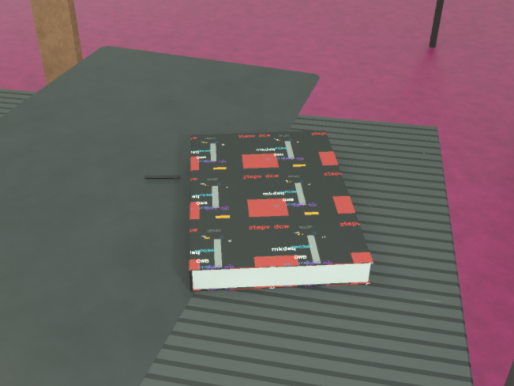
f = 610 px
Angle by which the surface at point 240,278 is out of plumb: 0 deg
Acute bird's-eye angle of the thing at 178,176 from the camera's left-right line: 2 deg
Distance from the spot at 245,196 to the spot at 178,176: 0.108 metres
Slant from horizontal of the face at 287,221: 0 deg
